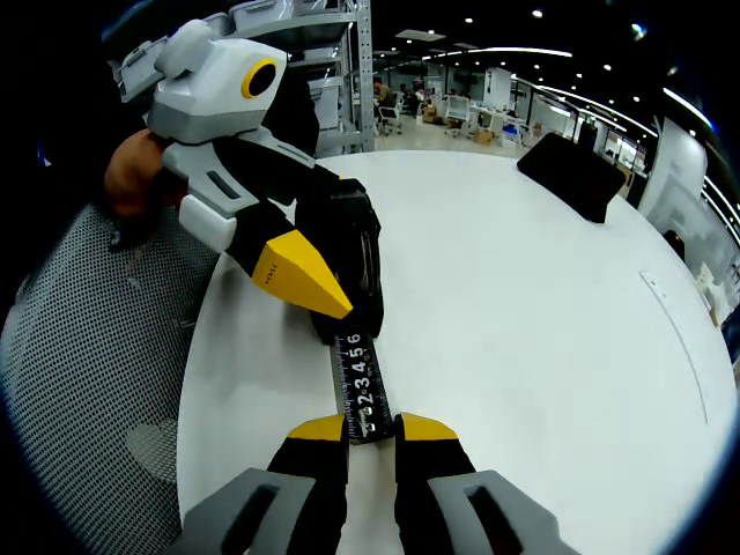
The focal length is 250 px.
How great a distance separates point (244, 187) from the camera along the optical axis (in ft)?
0.35

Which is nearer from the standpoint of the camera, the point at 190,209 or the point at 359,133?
the point at 190,209

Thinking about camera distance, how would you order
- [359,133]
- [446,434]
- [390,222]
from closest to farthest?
[446,434] < [390,222] < [359,133]

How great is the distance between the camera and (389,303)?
188 mm

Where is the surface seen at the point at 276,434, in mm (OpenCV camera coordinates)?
(-58, 85, 122)

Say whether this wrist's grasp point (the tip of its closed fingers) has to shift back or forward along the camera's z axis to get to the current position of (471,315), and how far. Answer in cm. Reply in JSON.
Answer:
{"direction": "forward", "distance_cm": 5.2}

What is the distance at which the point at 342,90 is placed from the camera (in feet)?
2.74

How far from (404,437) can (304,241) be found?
9.9 centimetres

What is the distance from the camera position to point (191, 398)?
0.433 feet

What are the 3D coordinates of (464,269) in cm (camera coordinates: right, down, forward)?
(8.3, -2.1, 21.0)

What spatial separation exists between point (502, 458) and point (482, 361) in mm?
68

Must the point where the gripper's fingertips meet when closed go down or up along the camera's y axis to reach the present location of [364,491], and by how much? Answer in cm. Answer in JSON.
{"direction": "down", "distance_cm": 4.5}

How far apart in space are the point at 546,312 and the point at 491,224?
134mm

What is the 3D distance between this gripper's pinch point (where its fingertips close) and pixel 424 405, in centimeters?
2.9

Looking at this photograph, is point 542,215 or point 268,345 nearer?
point 268,345

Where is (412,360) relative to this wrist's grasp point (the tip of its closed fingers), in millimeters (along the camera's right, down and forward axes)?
(22, -18, 29)

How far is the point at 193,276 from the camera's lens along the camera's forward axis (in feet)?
0.71

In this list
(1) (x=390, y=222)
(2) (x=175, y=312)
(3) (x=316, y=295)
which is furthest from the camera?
(1) (x=390, y=222)

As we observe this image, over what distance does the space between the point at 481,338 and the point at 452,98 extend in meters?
4.26

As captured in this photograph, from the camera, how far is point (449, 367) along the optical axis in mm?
150

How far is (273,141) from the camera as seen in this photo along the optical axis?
0.497ft

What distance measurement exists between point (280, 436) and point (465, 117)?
14.121 feet

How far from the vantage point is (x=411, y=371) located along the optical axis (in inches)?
5.89

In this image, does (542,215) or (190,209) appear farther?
(542,215)

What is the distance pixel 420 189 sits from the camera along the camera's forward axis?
326mm

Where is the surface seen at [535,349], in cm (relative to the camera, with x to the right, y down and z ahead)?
(12.4, 4.3, 15.3)
